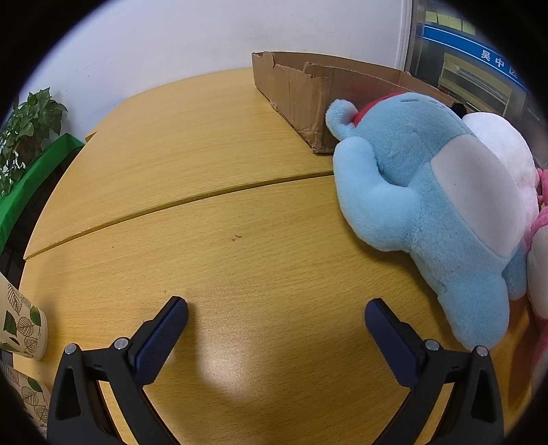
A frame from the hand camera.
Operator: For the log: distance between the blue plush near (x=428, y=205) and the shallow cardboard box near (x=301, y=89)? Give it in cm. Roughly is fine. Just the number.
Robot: 18
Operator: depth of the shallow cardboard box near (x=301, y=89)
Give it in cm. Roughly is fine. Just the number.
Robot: 19
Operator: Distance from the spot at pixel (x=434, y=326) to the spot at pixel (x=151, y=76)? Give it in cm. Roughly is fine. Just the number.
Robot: 105
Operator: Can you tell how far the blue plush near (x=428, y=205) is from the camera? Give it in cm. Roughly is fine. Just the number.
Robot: 10
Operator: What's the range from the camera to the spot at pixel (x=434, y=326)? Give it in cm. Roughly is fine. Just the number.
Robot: 12
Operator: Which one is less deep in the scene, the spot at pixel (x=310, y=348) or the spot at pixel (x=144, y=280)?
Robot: spot at pixel (x=310, y=348)
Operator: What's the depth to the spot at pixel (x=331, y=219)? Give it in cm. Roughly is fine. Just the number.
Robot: 18
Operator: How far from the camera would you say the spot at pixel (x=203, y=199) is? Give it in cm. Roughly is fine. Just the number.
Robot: 20
